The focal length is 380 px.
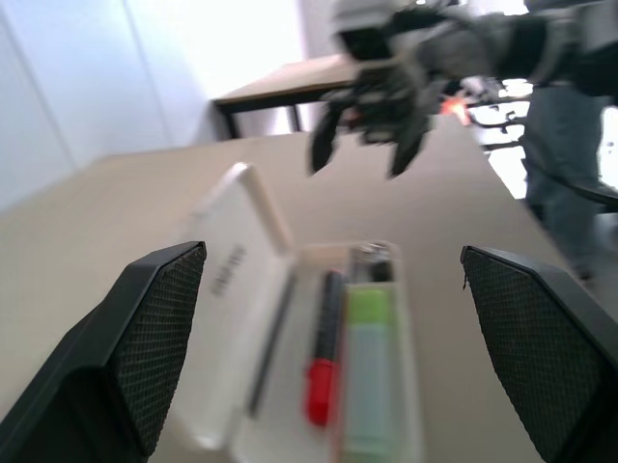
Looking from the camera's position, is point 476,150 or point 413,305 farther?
point 476,150

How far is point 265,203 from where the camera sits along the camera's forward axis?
329mm

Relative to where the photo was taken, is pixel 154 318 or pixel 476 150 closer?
pixel 154 318

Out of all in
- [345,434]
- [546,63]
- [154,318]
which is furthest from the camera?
[546,63]

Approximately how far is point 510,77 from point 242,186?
0.899 feet

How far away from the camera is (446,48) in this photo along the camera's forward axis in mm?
333

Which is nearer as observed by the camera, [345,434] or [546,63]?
[345,434]

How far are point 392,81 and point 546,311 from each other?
0.291 meters

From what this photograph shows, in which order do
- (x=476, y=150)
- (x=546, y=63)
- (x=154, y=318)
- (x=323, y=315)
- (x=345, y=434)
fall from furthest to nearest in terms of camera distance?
1. (x=476, y=150)
2. (x=546, y=63)
3. (x=323, y=315)
4. (x=345, y=434)
5. (x=154, y=318)

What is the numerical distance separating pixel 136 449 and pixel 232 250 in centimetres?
20.2

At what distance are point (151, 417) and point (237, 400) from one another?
0.153m

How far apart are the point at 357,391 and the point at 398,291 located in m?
0.091

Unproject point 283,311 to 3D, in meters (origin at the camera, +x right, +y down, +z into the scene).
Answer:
(-0.018, 0.056, 0.276)

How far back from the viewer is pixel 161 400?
0.072 metres

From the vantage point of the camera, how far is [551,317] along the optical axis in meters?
0.067

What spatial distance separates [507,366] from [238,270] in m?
0.208

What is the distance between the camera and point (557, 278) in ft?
0.236

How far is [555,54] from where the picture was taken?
33.3 centimetres

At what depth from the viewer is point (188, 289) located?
0.297 ft

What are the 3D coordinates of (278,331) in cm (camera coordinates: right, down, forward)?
(-2.0, 6.6, 25.6)

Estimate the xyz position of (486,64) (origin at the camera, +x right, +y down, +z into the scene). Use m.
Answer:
(0.162, -0.155, 0.345)

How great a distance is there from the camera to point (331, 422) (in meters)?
0.187

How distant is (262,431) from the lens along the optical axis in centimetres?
19.2
